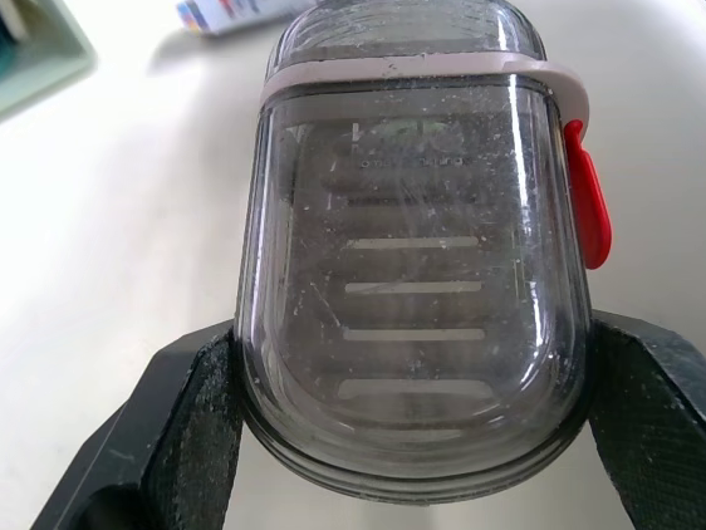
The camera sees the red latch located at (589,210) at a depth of 0.10 metres.
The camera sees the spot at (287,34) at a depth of 0.11 metres.
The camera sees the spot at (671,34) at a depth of 0.24 metres.
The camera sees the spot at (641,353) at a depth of 0.07 metres.
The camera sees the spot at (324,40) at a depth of 0.11 metres.
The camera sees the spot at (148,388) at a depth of 0.07 metres.
